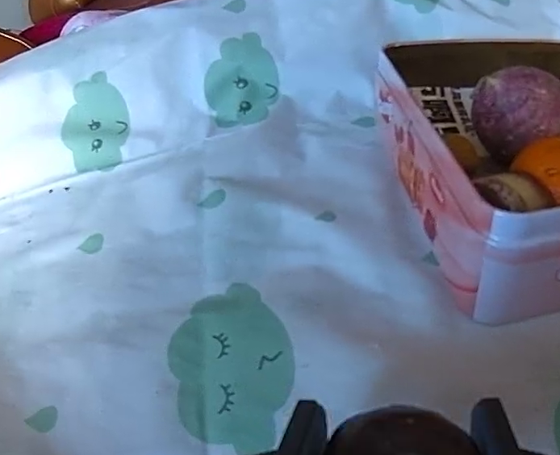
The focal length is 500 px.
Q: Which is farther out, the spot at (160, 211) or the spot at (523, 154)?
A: the spot at (160, 211)
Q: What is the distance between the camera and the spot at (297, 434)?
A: 10.1 centimeters
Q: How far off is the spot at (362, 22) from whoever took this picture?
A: 27.9 centimeters
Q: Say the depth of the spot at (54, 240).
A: 23.5 centimeters
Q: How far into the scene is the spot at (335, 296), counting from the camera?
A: 17.7 centimeters
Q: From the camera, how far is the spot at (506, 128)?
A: 20.0 centimeters
